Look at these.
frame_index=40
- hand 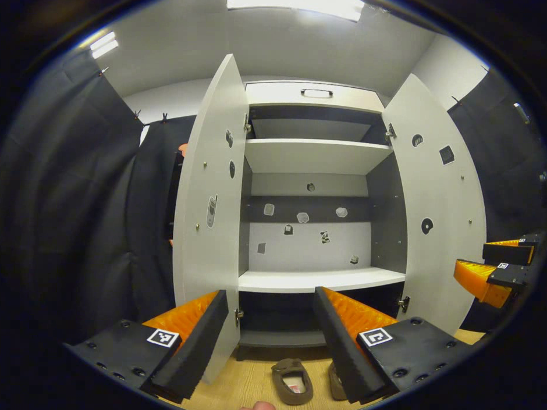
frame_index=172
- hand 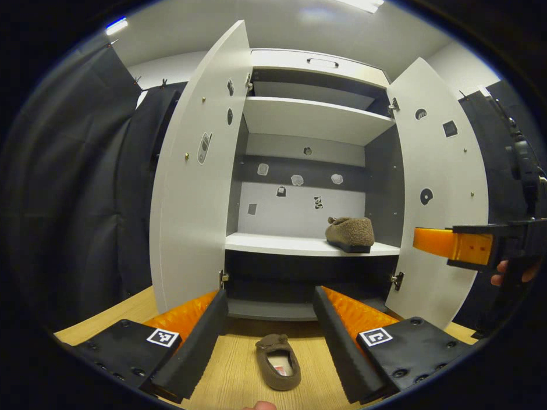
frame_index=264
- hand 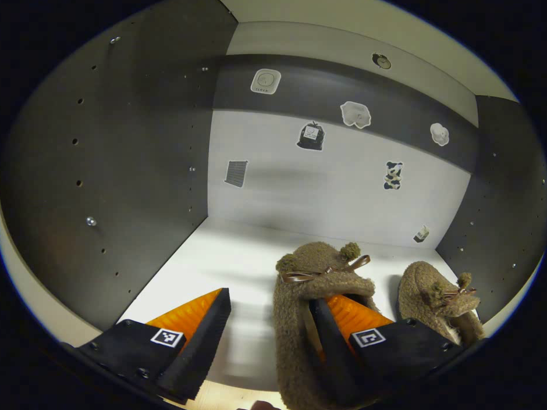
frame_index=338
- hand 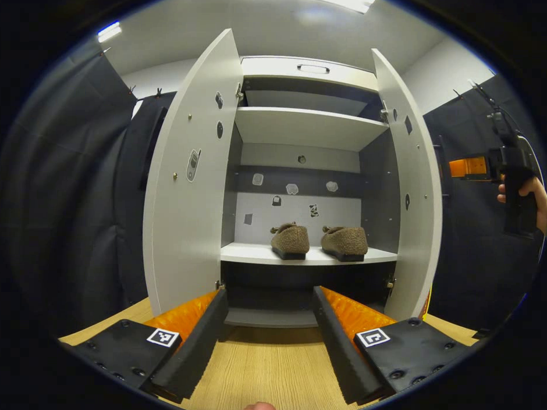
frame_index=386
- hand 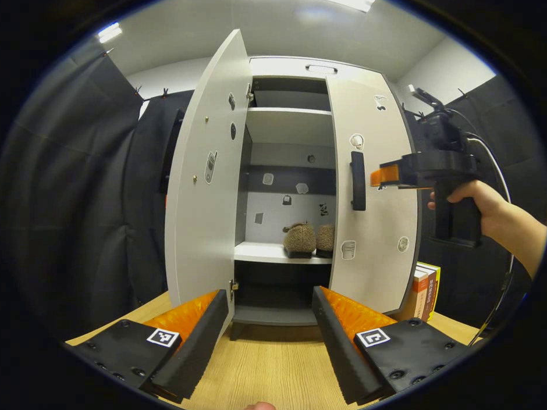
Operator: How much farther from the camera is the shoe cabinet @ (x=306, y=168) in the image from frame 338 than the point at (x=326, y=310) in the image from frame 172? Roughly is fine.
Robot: 621 millimeters.
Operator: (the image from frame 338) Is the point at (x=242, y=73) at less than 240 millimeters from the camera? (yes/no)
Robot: No.
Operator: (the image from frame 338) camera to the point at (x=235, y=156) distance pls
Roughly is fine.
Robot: 611 millimeters.
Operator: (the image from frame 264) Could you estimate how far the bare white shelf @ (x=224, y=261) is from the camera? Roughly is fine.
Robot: 227 millimeters.
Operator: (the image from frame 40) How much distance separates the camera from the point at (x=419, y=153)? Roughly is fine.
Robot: 351 millimeters.
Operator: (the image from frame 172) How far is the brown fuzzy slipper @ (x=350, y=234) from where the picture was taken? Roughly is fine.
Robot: 410 millimeters.
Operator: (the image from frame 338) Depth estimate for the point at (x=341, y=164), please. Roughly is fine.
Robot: 728 millimeters.
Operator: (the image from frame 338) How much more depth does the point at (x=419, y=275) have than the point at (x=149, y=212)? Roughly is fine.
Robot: 129 millimeters.
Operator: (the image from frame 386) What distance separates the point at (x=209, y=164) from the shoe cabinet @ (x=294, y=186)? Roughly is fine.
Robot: 480 millimeters.
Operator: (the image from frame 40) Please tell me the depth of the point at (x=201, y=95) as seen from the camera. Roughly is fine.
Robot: 1455 millimeters.
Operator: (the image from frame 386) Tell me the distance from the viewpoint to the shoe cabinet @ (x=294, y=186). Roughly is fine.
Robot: 724 millimeters.
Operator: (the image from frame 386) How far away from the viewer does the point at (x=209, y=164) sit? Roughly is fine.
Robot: 281 millimeters.
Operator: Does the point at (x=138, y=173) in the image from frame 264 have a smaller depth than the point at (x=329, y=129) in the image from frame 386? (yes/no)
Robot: Yes.
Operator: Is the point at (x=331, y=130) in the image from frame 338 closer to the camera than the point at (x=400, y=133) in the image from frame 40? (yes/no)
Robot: No.
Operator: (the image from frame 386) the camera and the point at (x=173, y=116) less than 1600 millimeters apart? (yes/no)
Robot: Yes.
